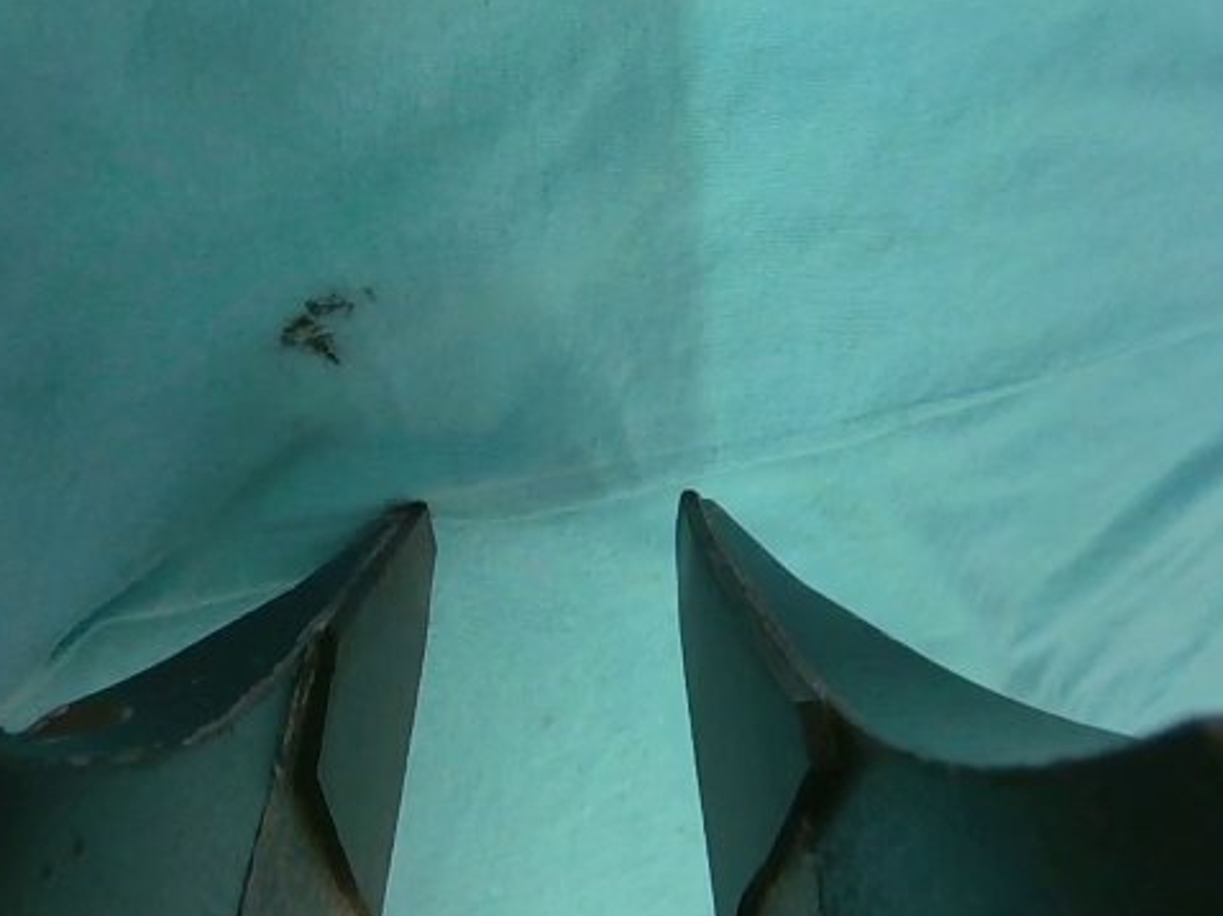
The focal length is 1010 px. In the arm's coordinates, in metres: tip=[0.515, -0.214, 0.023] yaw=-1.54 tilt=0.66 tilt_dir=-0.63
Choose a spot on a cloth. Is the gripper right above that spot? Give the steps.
Cloth: pixel (236, 167)
Where the gripper would land: (522, 504)
Gap right in the picture: about -0.037 m
Gap up in the picture: about 0.055 m
Picture right, in the arm's axes = (cos(yaw), sin(yaw)) = (cos(-1.54), sin(-1.54)) = (0.031, -1.000)
Picture up, in the arm's axes = (-sin(yaw), cos(yaw)) = (1.000, 0.031)
Move = gap right * picture right + gap up * picture up = -0.037 * (0.031, -1.000) + 0.055 * (1.000, 0.031) = (0.054, 0.039) m
Goal = tip + move = (0.515, -0.214) + (0.054, 0.039) = (0.569, -0.175) m
Distance to move = sqrt(0.054^2 + 0.039^2) = 0.067 m
Lined up (within 0.02 m)? 0.067 >= 0.02, so no
